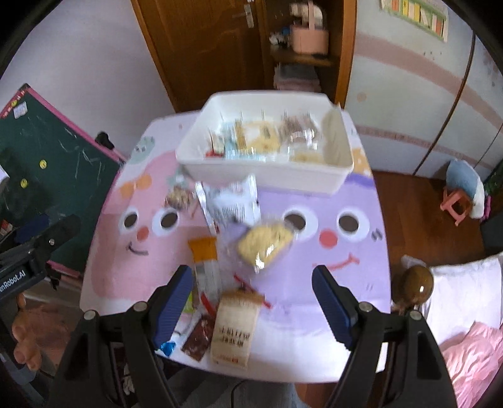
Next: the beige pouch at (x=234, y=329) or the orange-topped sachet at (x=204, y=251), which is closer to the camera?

The beige pouch

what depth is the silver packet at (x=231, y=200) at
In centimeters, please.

30.1 cm

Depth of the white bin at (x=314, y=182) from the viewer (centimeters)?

31.4 cm

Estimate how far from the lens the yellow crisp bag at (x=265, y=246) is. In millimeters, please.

288 mm

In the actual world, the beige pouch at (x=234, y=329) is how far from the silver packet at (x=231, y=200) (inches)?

7.7 in

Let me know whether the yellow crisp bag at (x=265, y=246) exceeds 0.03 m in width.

Yes

